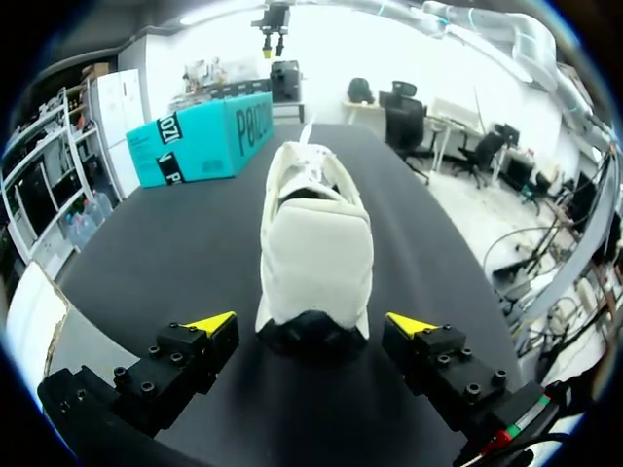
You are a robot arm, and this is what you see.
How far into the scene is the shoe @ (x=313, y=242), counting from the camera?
8.9 cm
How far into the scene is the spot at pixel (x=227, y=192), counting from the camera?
33.6 cm
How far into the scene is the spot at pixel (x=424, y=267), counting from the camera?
21.0 cm
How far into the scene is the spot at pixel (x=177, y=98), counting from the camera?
220.6 cm
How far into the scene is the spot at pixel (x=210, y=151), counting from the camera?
33.7 cm
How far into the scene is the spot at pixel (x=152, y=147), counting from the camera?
31.0 cm
